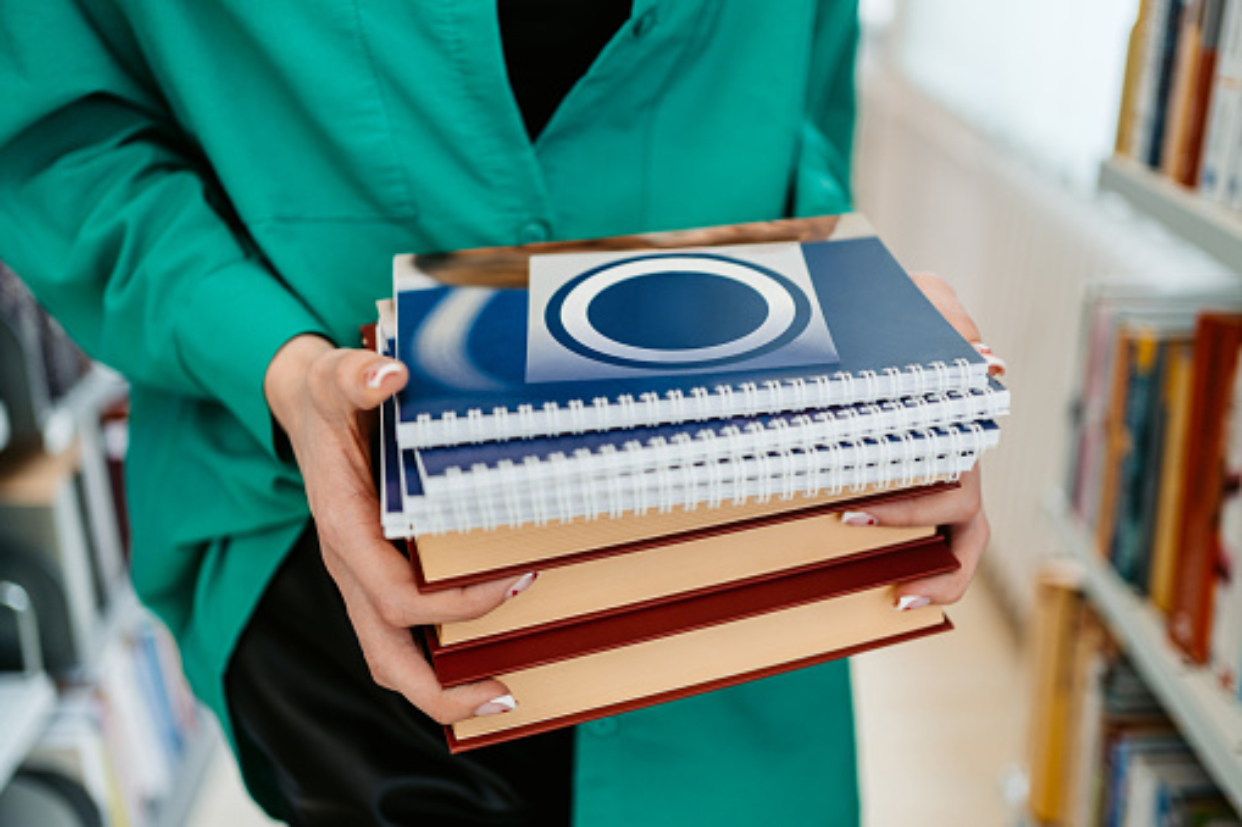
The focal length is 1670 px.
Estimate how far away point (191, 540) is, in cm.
78.1
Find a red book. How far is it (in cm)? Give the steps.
Pixel: (613, 537)
Endpoints: (413, 567), (955, 484)
Size in pixels = sqrt((955 - 413)^2 + (567 - 484)^2) = 548 px
Actual size: about 19.8 cm
Distance from the camera = focal length * actual size / size in pixels = 1670 * 19.8 / 548 = 60.3 cm
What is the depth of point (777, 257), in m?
0.680
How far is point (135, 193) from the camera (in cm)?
72.8
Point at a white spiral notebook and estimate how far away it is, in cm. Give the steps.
Pixel: (660, 479)
Endpoints: (386, 498), (996, 440)
Size in pixels = sqrt((996 - 386)^2 + (498 - 440)^2) = 613 px
Actual size: about 21.2 cm
Distance from the camera = focal length * actual size / size in pixels = 1670 * 21.2 / 613 = 57.8 cm
